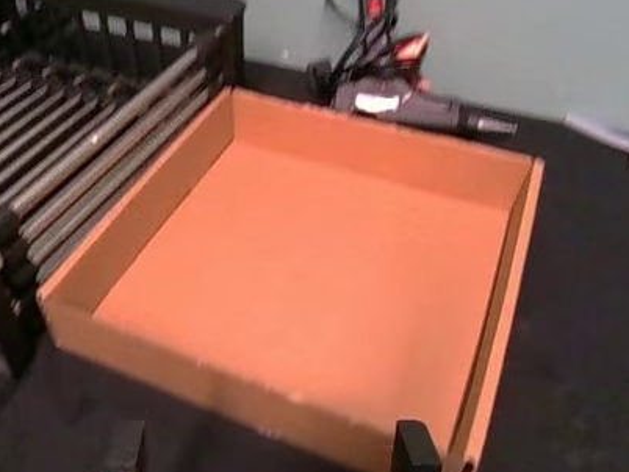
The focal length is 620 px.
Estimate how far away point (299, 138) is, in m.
0.406
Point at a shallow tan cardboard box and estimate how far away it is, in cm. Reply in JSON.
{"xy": [305, 272], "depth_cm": 34.1}
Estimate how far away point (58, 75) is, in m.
0.480
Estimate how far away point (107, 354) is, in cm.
29.0
